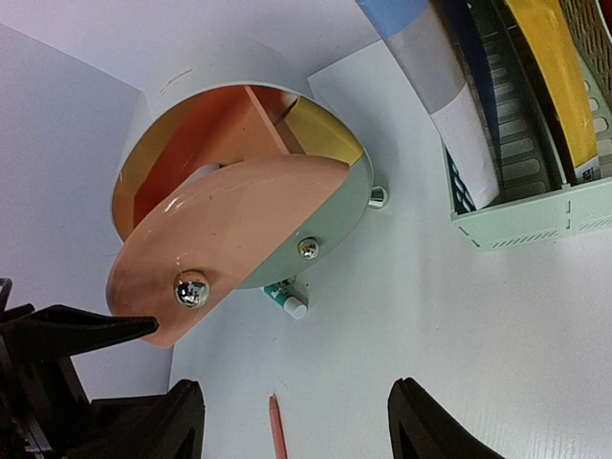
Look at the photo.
[INFO] depth at pixel (x=297, y=310): 381 mm
[INFO] farthest of pixel (x=188, y=104) and pixel (x=103, y=15): pixel (x=103, y=15)
[INFO] pixel (x=71, y=318) → pixel (x=188, y=104) length: 159 mm
[INFO] pixel (x=120, y=420) observed depth: 153 mm
[INFO] pixel (x=219, y=423) z distance from camera: 432 mm
[INFO] pixel (x=71, y=318) distance from viewpoint: 158 mm
[INFO] dist pixel (x=173, y=408) to pixel (x=219, y=423): 442 mm
[INFO] depth at pixel (x=173, y=408): 75 mm
